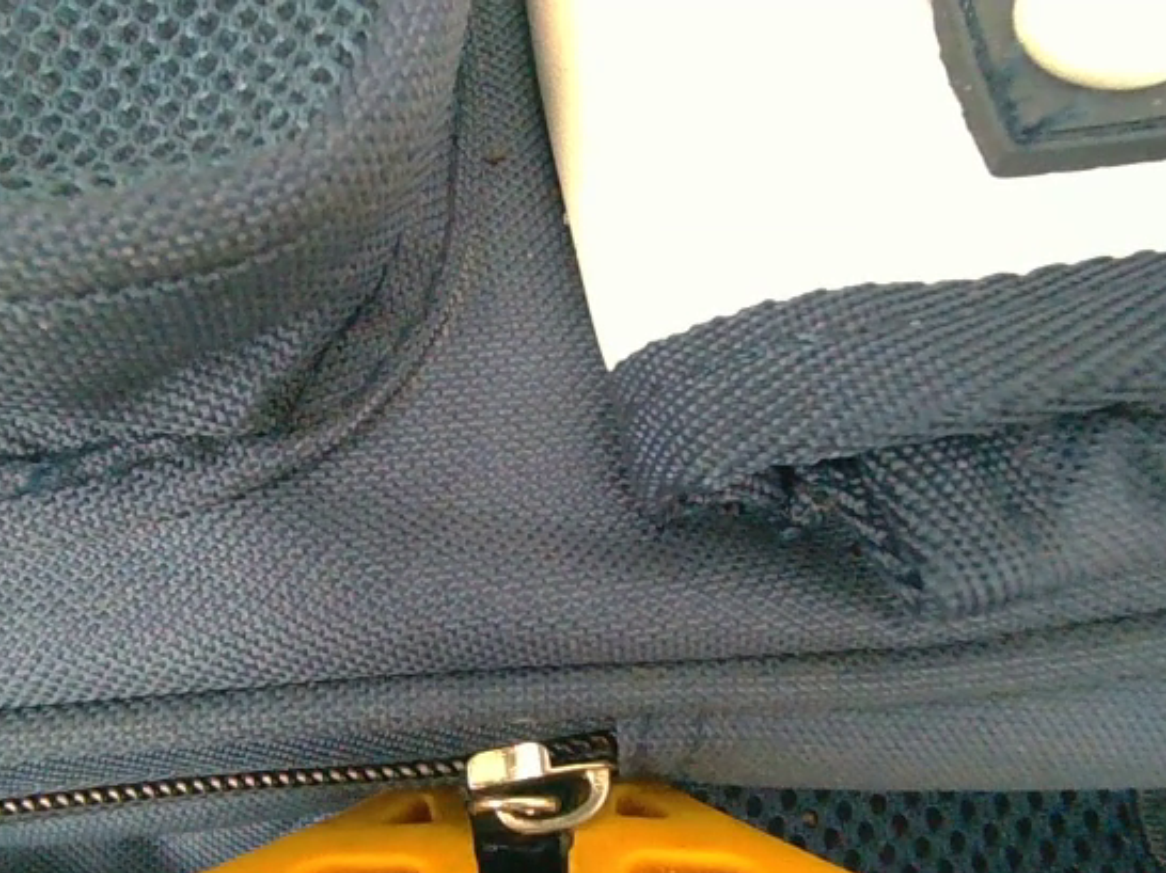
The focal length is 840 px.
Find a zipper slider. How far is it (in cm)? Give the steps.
Position in the image: (534, 795)
Edge pixels: (466, 770), (599, 810)
Apparent size = √((599 − 466)² + (810 − 770)²) = 139 px
Physical size ≈ 1.2 cm
Depth = focal length × physical size ÷ apparent size = 840 × 1.2 ÷ 139 = 7.3 cm
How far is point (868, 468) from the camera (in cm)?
6.4
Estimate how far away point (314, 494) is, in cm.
7.0
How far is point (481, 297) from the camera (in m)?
0.074
